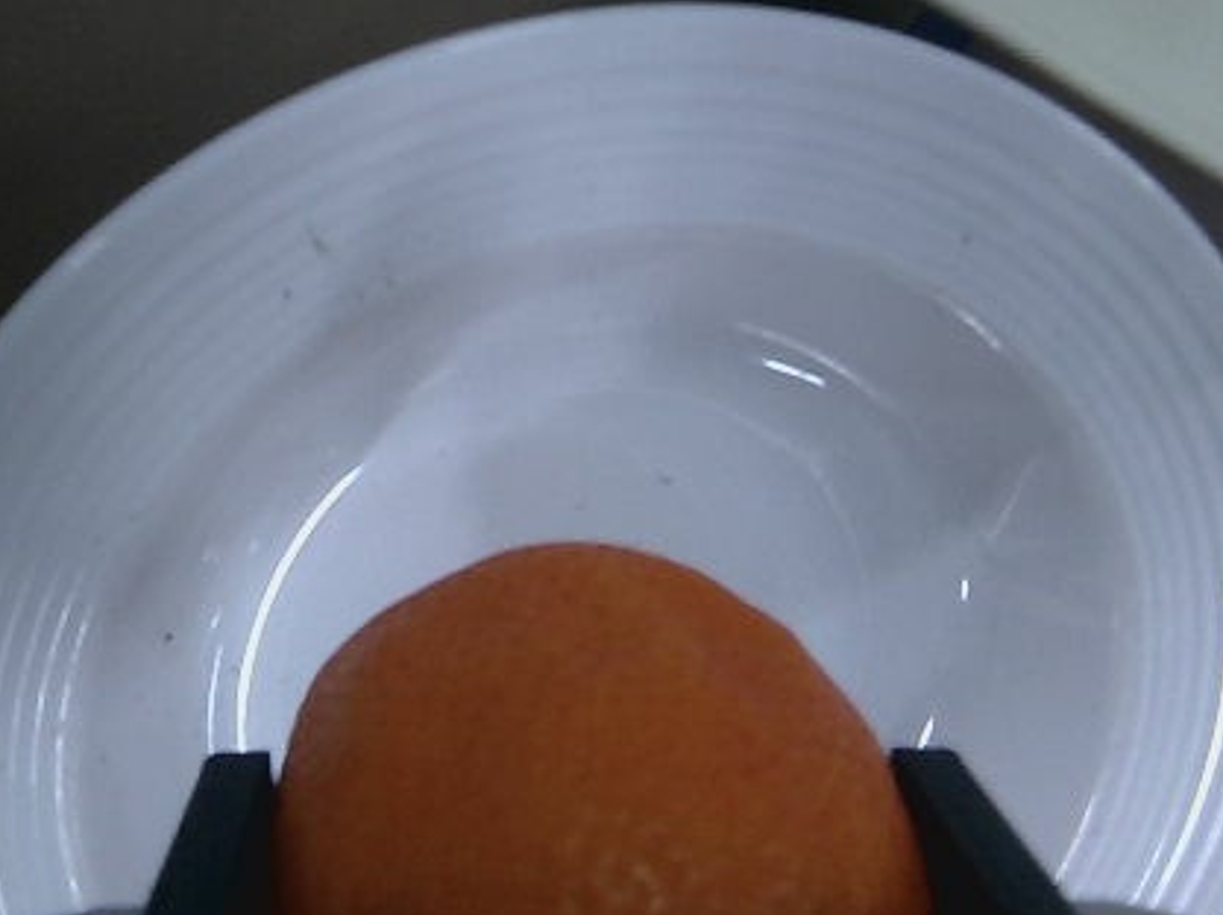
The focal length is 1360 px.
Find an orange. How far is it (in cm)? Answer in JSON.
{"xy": [585, 793], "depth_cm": 12.5}
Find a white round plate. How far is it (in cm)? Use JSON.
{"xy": [772, 300], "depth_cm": 19.6}
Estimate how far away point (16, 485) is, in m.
0.17
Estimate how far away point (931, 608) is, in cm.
22.6
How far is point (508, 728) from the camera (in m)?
0.14
